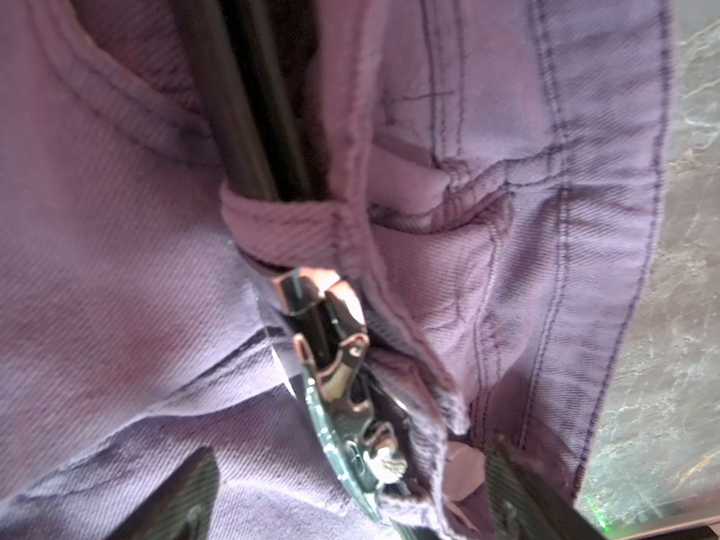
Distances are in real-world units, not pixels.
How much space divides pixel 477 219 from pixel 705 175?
125mm

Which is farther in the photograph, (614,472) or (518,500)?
(614,472)

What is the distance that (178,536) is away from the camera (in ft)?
0.242

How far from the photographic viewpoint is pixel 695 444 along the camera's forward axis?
0.270 meters

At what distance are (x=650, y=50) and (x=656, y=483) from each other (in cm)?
34.0

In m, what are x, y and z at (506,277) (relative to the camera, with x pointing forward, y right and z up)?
(0.154, 0.068, -0.003)

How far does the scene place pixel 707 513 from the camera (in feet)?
1.090

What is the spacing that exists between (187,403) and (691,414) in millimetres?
346

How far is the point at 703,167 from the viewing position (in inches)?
6.32

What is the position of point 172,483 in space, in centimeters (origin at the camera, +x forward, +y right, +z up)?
(7.5, -4.4, -4.7)

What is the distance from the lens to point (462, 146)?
123 millimetres

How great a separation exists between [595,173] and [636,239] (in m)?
0.032

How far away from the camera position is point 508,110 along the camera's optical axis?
12.0 centimetres

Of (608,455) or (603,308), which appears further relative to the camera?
(608,455)

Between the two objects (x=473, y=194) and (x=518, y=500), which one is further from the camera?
(x=473, y=194)

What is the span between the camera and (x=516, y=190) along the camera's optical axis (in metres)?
0.139

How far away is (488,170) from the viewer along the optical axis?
13.1 centimetres

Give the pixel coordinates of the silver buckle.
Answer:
(339, 386)
